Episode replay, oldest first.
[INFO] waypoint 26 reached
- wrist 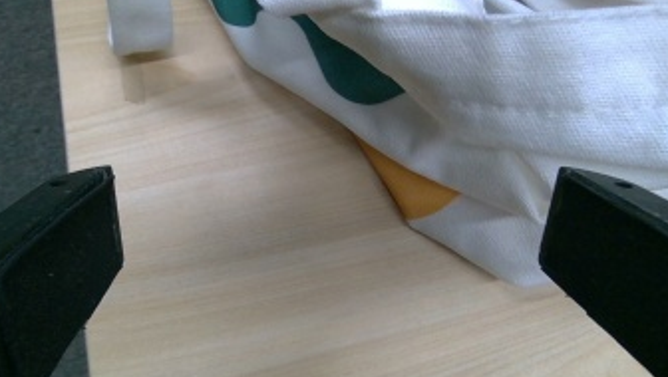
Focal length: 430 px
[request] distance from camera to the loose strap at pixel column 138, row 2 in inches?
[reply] 6.0 in
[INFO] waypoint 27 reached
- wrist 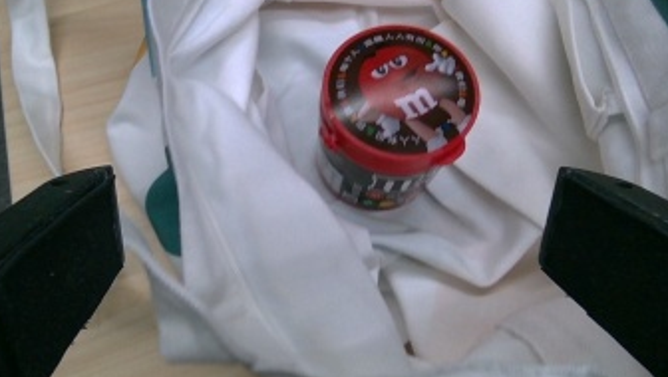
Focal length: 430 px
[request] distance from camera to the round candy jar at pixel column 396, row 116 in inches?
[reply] 6.7 in
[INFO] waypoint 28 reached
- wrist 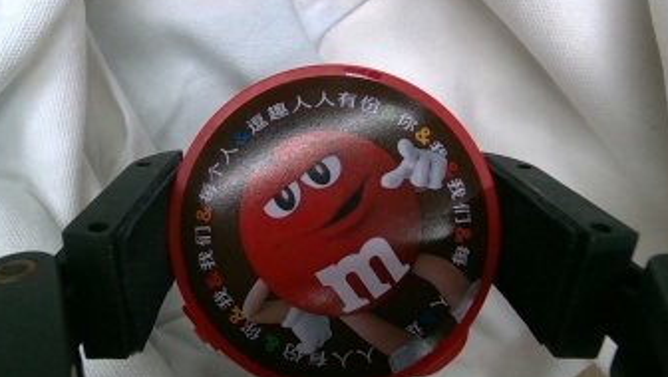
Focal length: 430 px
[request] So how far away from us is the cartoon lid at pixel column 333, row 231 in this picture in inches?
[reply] 3.4 in
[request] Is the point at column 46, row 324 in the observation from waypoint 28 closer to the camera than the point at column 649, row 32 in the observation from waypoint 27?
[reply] Yes
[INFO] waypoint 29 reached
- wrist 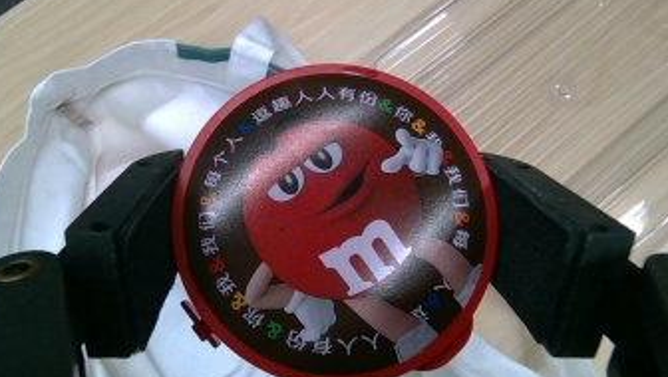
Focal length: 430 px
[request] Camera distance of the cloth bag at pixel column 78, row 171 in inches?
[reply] 10.2 in
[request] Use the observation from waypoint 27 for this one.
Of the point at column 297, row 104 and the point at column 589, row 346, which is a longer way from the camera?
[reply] The point at column 297, row 104
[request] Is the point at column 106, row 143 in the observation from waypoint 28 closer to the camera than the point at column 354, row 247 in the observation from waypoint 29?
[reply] No
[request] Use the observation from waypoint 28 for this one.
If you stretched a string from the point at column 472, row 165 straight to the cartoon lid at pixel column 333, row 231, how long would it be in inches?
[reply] 1.2 in
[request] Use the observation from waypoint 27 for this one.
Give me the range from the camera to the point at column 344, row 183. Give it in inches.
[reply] 7.7 in
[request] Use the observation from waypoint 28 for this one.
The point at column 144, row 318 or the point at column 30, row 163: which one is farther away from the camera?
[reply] The point at column 30, row 163
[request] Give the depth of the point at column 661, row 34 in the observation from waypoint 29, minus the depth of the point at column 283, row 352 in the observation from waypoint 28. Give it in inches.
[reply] 9.8 in
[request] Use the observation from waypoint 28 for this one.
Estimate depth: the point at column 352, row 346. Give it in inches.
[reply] 3.3 in
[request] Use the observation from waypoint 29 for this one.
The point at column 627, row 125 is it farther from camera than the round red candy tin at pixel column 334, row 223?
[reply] Yes
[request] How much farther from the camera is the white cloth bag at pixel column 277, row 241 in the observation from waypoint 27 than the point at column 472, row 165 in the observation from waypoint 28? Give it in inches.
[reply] 3.2 in
